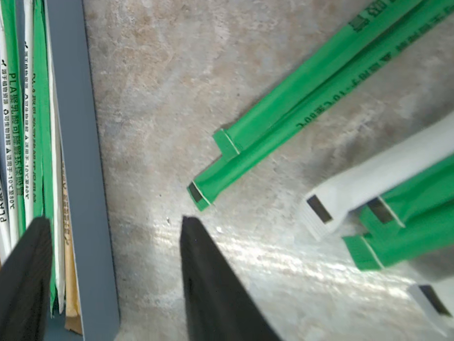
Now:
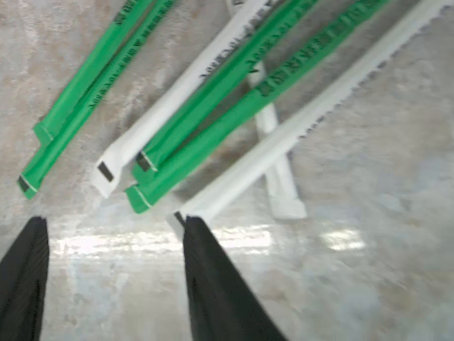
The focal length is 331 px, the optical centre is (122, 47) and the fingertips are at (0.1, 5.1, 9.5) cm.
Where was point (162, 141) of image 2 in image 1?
[416, 190]
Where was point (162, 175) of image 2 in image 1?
[410, 234]
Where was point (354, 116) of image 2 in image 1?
out of view
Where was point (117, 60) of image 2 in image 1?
[350, 75]
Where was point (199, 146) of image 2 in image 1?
out of view
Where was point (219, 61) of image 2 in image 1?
out of view
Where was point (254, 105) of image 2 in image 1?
out of view
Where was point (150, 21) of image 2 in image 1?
[414, 31]
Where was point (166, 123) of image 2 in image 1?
[428, 169]
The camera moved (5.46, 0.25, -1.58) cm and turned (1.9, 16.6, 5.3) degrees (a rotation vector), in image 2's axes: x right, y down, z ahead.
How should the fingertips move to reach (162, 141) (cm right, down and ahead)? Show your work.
In image 1: (416, 190)
Lens distortion: small
With the camera's turn undone = (416, 190) rotated by (-1.9, -16.6, -5.3) degrees = (288, 157)
Parallax in x = 288 − 162 = 126 px
Pixels from centre = 288 − 122 = 166 px
Depth = (focal length × move right − pixels from centre × move ahead) / parallax = (331 × 5.46 − 166 × (-1.58)) / 126 = (1807.26 − (-262.28)) / 126 = 2069.54 / 126 = 16.4 cm
Right of the camera ≈ 2.0 cm
Down from the camera ≈ 4.4 cm
From the fingertips = (right, down, depth) − fingertips = (2.0, 4.4, 16.4) − (0.1, 5.1, 9.5) = (1.9, -0.7, 6.9) cm
If I closed now, would that point be between the fingertips? no
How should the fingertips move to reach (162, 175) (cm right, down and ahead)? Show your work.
In image 1: (410, 234)
Lens distortion: small
With the camera's turn undone = (410, 234) rotated by (-1.9, -16.6, -5.3) degrees = (288, 194)
Parallax in x = 288 − 162 = 126 px
Pixels from centre = 288 − 122 = 166 px
Depth = (focal length × move right − pixels from centre × move ahead) / parallax = (331 × 5.46 − 166 × (-1.58)) / 126 = (1807.26 − (-262.28)) / 126 = 2069.54 / 126 = 16.4 cm
Right of the camera ≈ 2.0 cm
Down from the camera ≈ 5.9 cm
From the fingertips = (right, down, depth) − fingertips = (2.0, 5.9, 16.4) − (0.1, 5.1, 9.5) = (1.9, 0.8, 6.9) cm
If I closed now, would that point be between the fingertips? no
